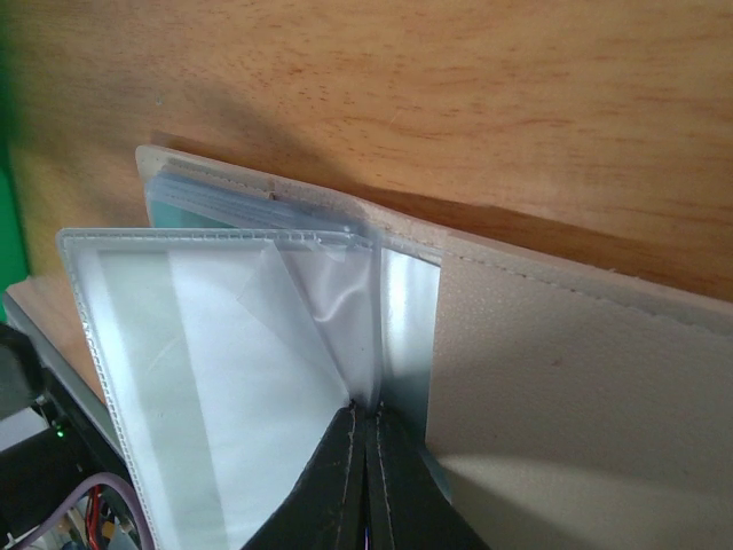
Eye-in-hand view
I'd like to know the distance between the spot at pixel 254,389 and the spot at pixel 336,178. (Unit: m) Approx. 0.05 m
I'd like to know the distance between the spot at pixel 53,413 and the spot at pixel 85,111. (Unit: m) Approx. 0.34 m
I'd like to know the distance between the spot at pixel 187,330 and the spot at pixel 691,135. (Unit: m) Approx. 0.08 m
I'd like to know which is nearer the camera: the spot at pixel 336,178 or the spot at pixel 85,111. The spot at pixel 336,178
